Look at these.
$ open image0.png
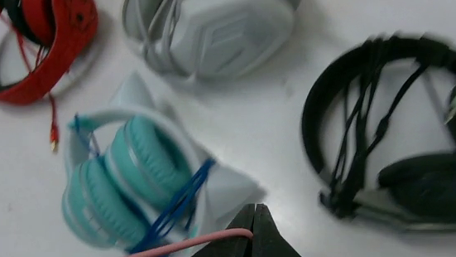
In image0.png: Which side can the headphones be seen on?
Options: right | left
right
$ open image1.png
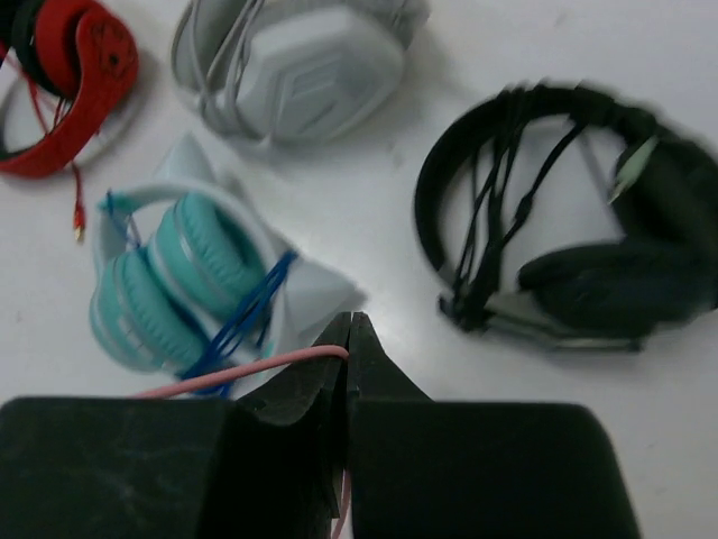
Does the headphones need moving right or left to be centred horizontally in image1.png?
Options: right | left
left
